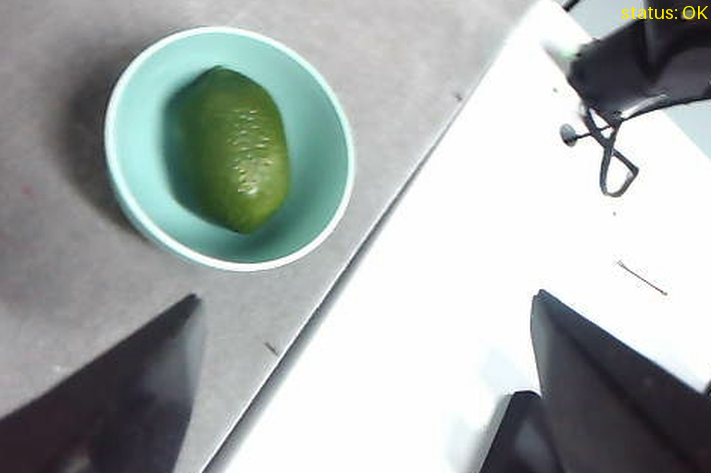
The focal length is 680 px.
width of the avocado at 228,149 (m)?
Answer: 0.048
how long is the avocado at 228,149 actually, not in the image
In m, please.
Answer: 0.082
